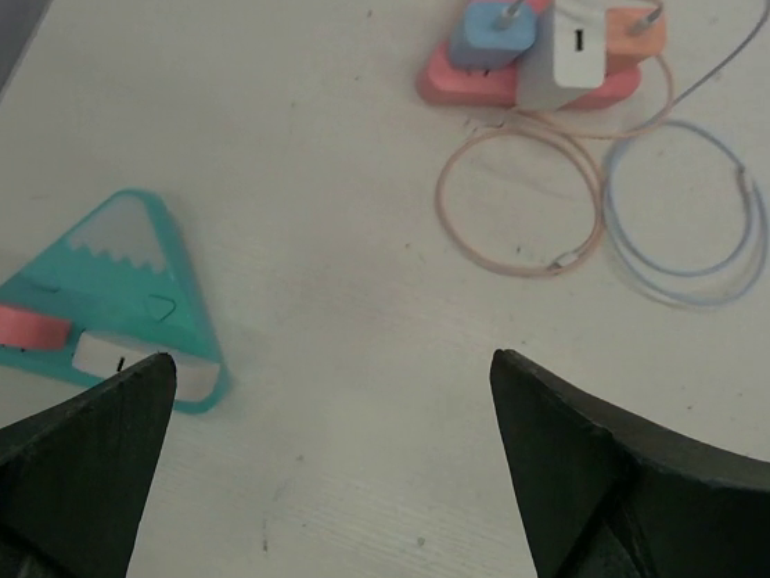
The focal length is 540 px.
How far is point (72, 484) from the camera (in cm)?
9.4
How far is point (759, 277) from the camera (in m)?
0.389
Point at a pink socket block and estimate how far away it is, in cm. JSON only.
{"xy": [472, 76], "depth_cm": 35.0}
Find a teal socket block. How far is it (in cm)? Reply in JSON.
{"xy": [119, 280], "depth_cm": 29.7}
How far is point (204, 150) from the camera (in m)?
0.357
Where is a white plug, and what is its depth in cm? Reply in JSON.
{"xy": [572, 50], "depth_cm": 30.3}
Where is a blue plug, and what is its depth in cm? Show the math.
Position in the image: (493, 35)
Opposite edges: (452, 35), (535, 35)
Apparent size = 535 - 452 = 83 px
True size ≈ 4.8 cm
Depth = focal length · true size / apparent size = 540 · 4.8 / 83 = 31.2 cm
